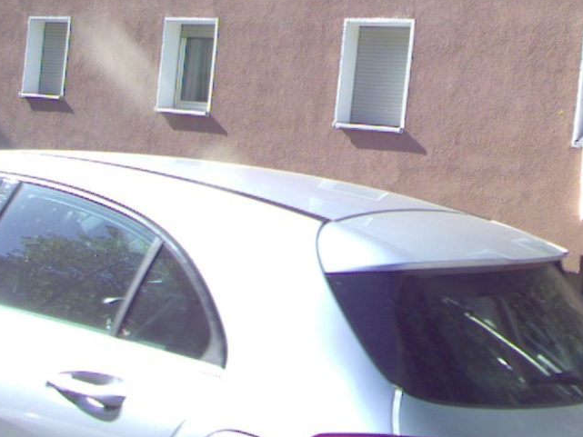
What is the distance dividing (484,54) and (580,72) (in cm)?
123

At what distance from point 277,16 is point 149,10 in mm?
2523

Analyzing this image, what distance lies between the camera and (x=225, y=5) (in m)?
13.2

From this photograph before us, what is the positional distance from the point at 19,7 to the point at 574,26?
9.98 m

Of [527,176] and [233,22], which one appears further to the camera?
[233,22]

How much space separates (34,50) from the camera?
15916mm

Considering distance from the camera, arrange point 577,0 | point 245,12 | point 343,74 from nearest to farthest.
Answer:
1. point 577,0
2. point 343,74
3. point 245,12

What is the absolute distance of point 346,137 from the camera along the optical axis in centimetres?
1197

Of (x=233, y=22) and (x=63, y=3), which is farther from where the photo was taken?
(x=63, y=3)

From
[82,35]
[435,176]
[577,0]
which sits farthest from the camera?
[82,35]

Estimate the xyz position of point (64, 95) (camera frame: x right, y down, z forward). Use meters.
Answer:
(-3.84, -2.00, 15.25)

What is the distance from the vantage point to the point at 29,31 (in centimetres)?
1581

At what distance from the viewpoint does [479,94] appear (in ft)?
35.7

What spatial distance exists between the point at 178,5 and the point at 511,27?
5457 mm

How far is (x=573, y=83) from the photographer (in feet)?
33.5

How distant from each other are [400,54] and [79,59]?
593 cm

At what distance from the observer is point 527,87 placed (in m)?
10.5

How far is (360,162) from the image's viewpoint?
11.9 meters

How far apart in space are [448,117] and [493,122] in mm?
602

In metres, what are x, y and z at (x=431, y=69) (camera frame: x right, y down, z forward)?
(1.79, -1.83, 11.27)

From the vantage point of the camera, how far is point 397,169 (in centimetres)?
1156

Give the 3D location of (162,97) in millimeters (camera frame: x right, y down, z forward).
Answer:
(-2008, -1834, 14040)

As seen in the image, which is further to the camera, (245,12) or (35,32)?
(35,32)
